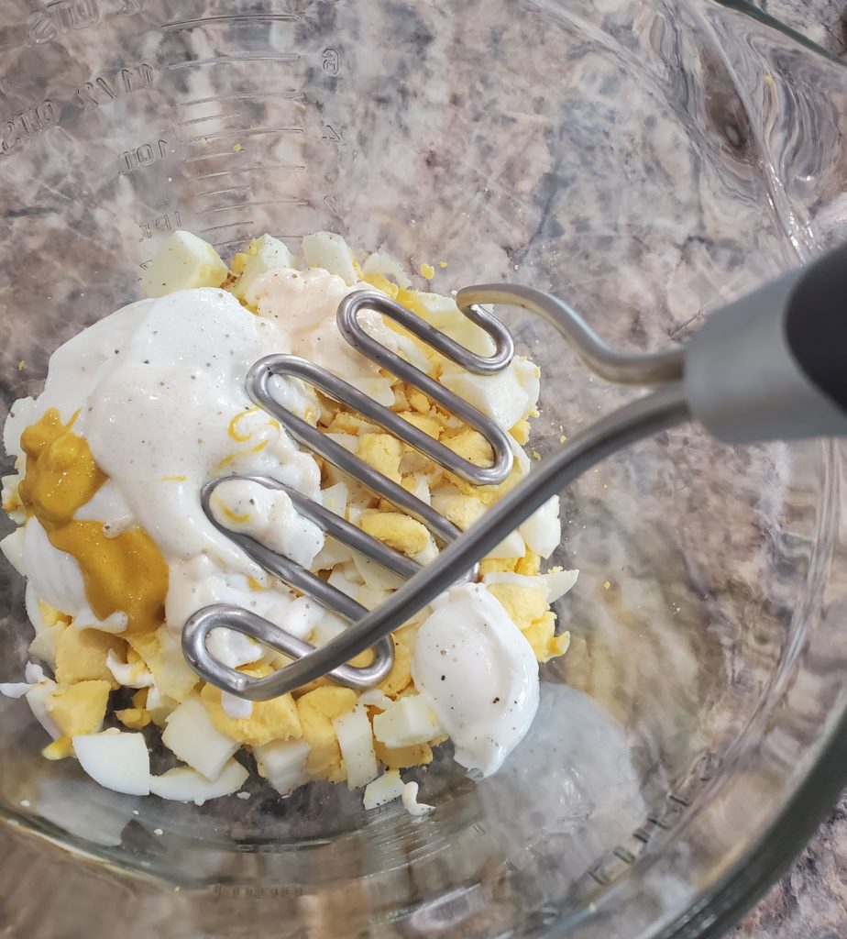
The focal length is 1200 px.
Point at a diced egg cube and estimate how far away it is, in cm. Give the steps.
Position in the image: (198, 783)
Edge pixels: (150, 789), (246, 778)
Size in pixels = √((246 − 150)² + (789 − 778)²) = 97 px
Physical size ≈ 2.0 cm
Depth = focal length × physical size ÷ size in pixels = 1200 × 2.0 ÷ 97 = 24.7 cm
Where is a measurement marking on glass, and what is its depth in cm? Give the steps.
Position in the image: (229, 20)
Edge pixels: (160, 27), (297, 15)
Size in pixels = √((297 − 160)² + (27 − 15)²) = 138 px
Physical size ≈ 3.2 cm
Depth = focal length × physical size ÷ size in pixels = 1200 × 3.2 ÷ 138 = 27.8 cm
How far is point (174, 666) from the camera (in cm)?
24.7
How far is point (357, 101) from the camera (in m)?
0.29
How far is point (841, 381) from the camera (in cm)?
14.5
